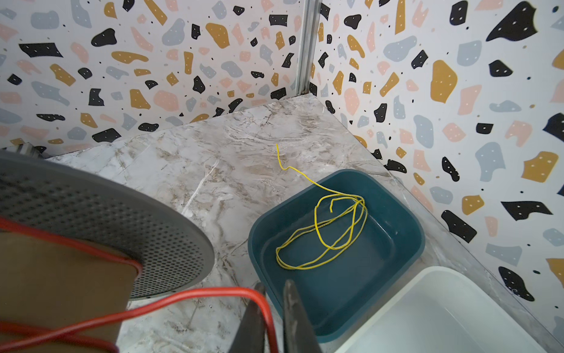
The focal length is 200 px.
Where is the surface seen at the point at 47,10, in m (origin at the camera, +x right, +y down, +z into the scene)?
(-0.419, -0.277, 0.348)

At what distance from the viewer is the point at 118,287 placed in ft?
0.404

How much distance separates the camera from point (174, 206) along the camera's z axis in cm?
37.9

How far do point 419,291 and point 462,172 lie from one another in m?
0.200

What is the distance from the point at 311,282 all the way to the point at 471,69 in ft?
1.234

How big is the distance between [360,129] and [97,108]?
64.6 cm

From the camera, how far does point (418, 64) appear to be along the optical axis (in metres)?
0.369

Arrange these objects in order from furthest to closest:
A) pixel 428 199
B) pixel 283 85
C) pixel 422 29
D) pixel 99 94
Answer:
pixel 283 85, pixel 99 94, pixel 428 199, pixel 422 29

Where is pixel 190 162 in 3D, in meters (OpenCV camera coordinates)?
(-0.203, -0.028, 0.445)

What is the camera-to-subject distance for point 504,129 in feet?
0.985

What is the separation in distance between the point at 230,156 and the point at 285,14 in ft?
1.233

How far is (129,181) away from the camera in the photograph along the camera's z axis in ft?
1.336

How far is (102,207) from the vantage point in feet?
0.312

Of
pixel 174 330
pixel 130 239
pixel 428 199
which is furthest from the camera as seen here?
pixel 428 199

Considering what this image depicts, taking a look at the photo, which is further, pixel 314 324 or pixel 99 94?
pixel 99 94

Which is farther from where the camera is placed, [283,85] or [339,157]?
[283,85]

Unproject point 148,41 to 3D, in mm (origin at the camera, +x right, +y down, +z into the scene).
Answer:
(-294, -278, 440)

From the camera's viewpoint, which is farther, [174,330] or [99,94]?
[99,94]

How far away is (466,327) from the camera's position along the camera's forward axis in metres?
0.287

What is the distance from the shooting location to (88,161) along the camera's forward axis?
430 mm

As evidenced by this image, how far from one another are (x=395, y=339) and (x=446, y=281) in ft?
0.324

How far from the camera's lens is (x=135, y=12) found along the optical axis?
1.315 feet

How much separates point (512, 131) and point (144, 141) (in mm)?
669
